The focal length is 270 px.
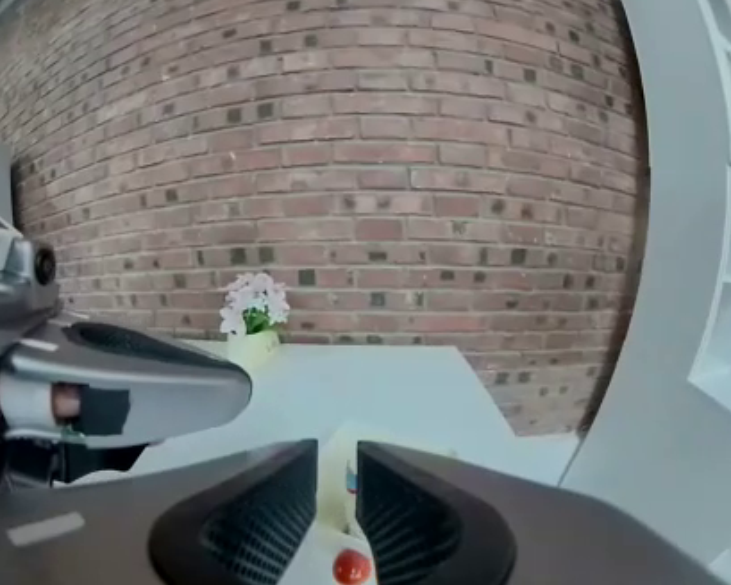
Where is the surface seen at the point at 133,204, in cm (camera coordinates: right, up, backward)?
(-64.3, 26.1, -58.7)

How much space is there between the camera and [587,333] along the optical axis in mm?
704

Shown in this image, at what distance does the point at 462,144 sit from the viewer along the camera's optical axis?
1.893 feet

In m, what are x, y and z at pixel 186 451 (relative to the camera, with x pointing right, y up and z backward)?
(-0.257, -0.230, -0.303)

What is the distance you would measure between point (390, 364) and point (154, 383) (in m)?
0.539

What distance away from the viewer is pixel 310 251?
0.634 metres

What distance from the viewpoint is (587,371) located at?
73.8cm

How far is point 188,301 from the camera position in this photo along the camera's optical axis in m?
0.661

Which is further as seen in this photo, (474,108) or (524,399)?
(524,399)

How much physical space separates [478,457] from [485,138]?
64.7cm

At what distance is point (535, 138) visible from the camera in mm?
572

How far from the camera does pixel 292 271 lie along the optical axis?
645 mm

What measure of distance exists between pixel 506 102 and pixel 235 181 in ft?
2.228

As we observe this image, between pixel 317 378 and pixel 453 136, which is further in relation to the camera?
pixel 453 136

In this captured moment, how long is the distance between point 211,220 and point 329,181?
1.024ft

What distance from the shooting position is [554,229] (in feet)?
2.059

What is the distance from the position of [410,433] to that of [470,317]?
39.9cm

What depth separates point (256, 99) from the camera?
1.763 ft

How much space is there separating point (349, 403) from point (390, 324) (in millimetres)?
279

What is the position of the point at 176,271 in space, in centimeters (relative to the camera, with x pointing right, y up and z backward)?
(-51.8, 6.7, -63.8)
